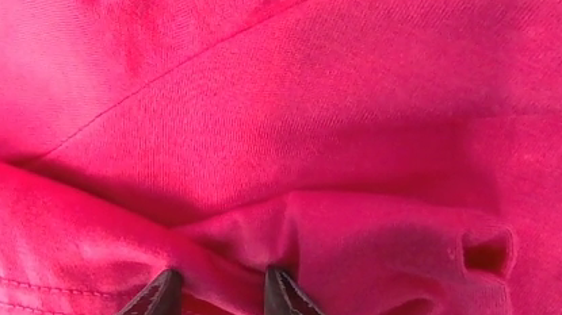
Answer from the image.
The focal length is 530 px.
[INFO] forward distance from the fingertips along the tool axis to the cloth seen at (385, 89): 0.5 centimeters
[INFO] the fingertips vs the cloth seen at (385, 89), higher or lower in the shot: lower
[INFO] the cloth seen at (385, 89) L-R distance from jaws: right: 3.4 centimeters
